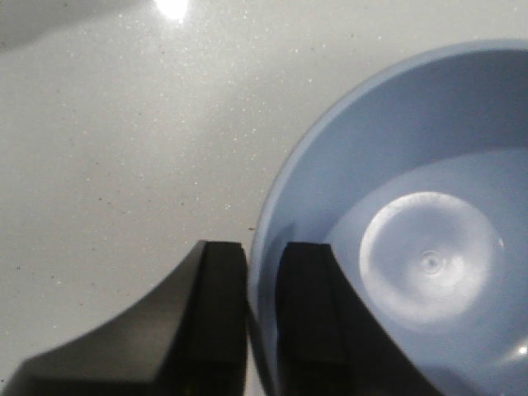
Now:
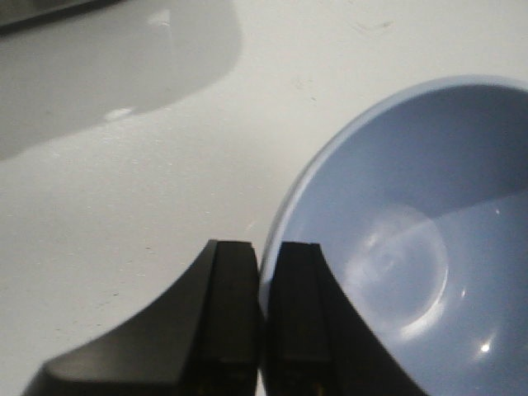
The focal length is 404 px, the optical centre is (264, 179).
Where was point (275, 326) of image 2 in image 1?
on the gripper
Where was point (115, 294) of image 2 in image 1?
hidden
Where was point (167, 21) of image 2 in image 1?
out of view
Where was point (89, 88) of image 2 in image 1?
out of view
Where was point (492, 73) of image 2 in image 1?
out of view
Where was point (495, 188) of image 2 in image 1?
out of view
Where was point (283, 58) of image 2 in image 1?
out of view
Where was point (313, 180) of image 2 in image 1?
moved
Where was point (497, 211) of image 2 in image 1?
out of view
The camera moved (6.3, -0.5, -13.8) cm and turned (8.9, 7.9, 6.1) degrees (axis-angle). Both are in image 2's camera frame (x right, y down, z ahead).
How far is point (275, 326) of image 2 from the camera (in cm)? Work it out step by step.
Same point in image 1: it moves with the camera, so can't triangulate
Depth by eye ≈ 8.1 cm
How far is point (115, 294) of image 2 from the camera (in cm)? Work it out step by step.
Same point in image 1: hidden, so can't triangulate
Depth by eye ≈ 28.5 cm
